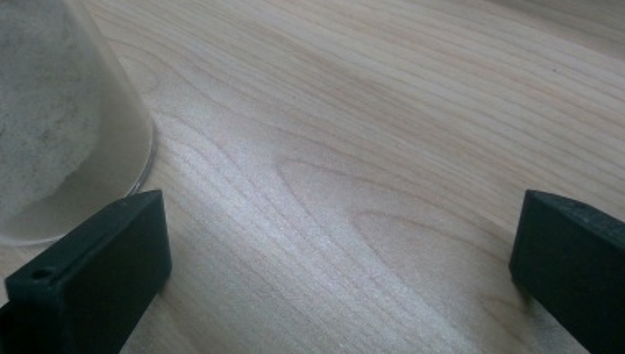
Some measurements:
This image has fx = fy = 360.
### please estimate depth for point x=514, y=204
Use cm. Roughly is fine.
11 cm.

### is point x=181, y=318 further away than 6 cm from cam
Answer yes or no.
yes

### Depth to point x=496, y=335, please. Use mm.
Estimated at 97 mm.

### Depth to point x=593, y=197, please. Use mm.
Roughly 115 mm.

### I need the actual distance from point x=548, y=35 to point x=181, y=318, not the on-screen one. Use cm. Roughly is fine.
My estimate is 17 cm.

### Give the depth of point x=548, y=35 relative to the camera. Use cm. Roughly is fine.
Roughly 15 cm from the viewpoint.

